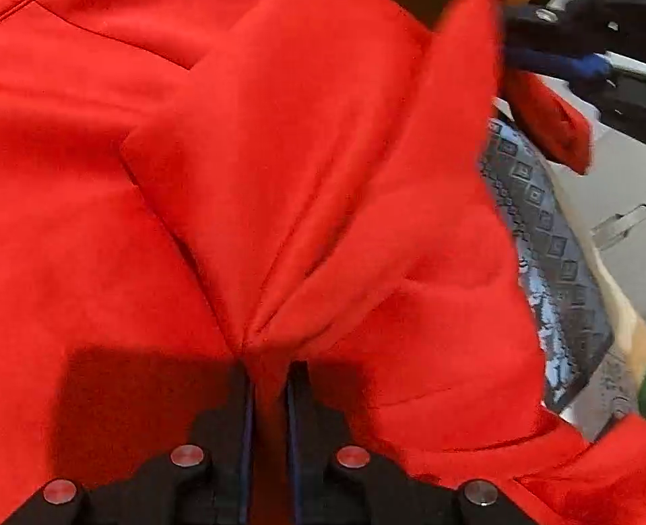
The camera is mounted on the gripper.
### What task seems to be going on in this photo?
Handling or folding a red garment

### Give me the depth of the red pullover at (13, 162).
11.4 cm

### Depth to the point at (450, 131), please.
11.9 cm

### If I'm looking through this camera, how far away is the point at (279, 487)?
10.3 cm

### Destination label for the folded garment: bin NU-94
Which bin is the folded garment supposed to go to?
The folded garment should go to bin NU-94.

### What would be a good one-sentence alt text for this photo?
A black gripper pinches a fold of bright red fabric while another black device is visible at the upper right.

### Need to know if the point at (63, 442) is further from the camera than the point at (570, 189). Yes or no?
no

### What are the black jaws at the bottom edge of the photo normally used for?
Gripping and picking things up

